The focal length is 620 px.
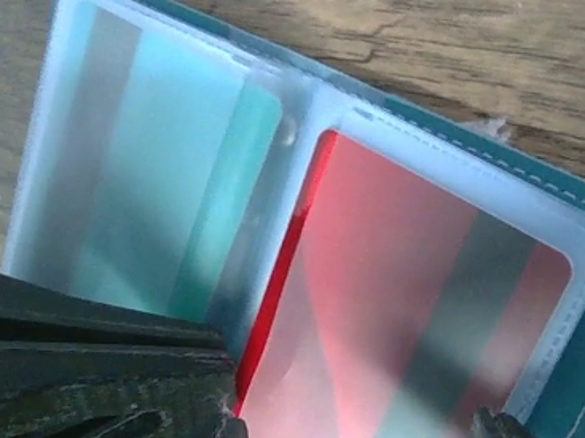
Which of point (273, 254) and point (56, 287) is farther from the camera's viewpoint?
point (56, 287)

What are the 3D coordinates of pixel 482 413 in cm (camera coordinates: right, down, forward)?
(2.8, 2.9, 9.0)

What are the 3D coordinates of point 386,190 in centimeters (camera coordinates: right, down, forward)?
(1.7, -0.5, 10.9)

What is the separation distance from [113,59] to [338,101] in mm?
53

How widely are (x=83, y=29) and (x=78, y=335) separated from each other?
6.7 cm

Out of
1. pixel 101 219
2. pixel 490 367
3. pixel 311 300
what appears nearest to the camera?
pixel 490 367

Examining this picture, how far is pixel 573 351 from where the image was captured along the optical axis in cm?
9.4

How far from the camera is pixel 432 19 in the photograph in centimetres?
11.2

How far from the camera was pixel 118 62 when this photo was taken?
13.8 cm

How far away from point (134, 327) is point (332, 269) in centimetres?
4.3

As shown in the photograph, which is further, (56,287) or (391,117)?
(56,287)

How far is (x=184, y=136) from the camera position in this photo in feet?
0.432

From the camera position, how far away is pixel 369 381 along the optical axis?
114 mm

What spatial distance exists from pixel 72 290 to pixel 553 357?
112mm

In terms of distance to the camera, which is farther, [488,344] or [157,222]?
[157,222]

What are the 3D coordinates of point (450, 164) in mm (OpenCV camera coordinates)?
(26, -9, 102)

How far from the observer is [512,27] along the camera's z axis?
10.3 centimetres

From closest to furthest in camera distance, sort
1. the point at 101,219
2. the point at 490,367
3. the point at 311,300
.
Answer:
the point at 490,367 < the point at 311,300 < the point at 101,219

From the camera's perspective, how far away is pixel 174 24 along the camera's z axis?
5.18 inches

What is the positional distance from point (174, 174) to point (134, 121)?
0.015 metres

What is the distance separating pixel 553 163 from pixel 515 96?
0.044 ft

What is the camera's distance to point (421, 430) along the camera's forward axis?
10.7 cm

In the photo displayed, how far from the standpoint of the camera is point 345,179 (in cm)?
11.5
